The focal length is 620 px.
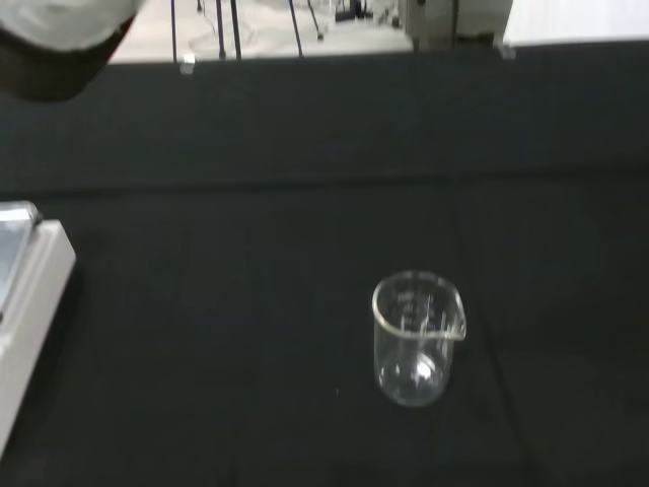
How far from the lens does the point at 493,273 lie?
62.3 cm

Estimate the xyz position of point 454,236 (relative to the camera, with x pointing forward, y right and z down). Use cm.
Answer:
(66.4, 13.6, -0.8)

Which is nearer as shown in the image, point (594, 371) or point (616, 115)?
point (594, 371)

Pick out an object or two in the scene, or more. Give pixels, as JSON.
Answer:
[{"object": "beaker", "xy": [415, 340]}]

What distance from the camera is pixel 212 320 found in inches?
23.07

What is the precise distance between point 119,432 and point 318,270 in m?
0.239

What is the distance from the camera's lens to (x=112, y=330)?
0.581m

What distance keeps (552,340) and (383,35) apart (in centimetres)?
236.6

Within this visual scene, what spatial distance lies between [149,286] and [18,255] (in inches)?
4.71

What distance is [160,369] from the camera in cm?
54.7

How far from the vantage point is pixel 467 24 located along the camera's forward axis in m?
2.418

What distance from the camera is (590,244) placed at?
2.146 ft

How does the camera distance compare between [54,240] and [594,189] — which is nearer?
[54,240]

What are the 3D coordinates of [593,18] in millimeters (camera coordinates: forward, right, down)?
(1384, 589, -500)

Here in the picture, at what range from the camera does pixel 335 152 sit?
0.781 m

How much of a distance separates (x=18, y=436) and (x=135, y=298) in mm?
158

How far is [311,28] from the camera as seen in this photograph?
276.6 centimetres

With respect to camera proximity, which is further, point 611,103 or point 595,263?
point 611,103
